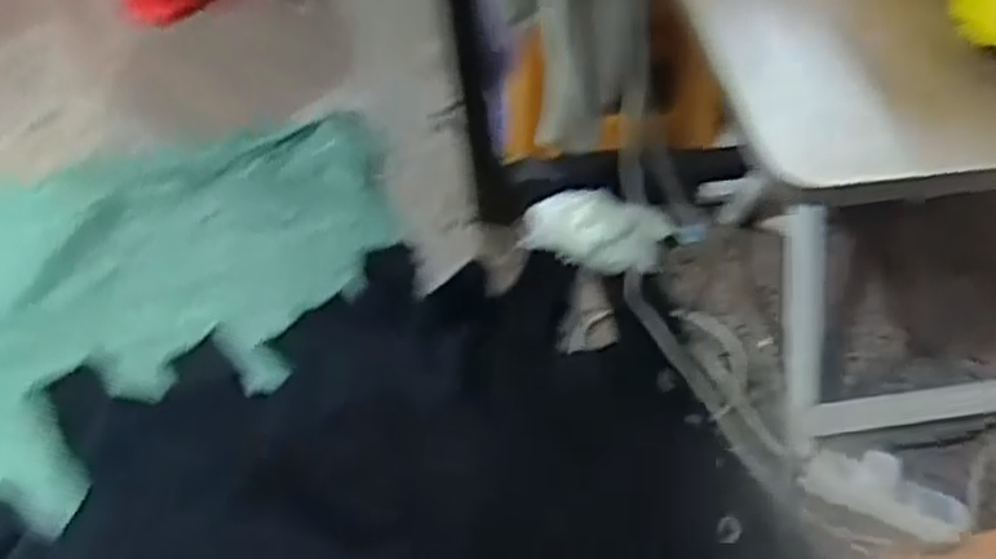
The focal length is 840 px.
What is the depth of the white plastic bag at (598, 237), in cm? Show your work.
Edge pixels: (523, 214), (659, 262)
Physical size ≈ 20.0 cm
Apparent size = sqrt((659 - 523)^2 + (262 - 214)^2) = 144 px
Distance = focal length * physical size / apparent size = 840 * 20.0 / 144 = 116.7 cm
